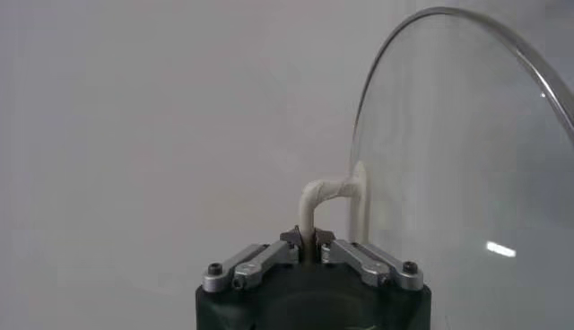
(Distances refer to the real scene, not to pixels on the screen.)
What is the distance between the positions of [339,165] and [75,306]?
2.037 feet

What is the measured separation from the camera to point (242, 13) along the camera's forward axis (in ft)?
1.702

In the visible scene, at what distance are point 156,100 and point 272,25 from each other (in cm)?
25.3

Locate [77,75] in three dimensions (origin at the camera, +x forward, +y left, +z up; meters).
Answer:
(0.542, 0.392, 0.168)

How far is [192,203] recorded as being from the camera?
0.579 meters

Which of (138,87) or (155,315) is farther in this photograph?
(155,315)

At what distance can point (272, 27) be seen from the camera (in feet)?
1.715

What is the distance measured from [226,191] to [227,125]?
5.03 inches

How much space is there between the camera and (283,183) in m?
0.570

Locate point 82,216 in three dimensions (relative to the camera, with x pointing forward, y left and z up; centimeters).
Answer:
(58.5, 41.1, -10.1)

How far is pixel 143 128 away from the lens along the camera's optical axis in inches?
21.92

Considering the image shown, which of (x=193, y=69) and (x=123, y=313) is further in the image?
(x=123, y=313)

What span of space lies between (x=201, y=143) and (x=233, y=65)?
0.513 feet

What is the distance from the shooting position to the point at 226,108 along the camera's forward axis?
1.799 ft

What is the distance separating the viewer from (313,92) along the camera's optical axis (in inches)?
21.29

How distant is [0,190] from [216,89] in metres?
0.474

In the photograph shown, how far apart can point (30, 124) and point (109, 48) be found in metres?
0.213

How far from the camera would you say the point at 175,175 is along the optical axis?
0.570 meters

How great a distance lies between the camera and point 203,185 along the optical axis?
57.3 cm

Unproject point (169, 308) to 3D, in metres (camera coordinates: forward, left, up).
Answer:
(0.613, 0.248, -0.297)

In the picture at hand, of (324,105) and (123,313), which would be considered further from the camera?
(123,313)
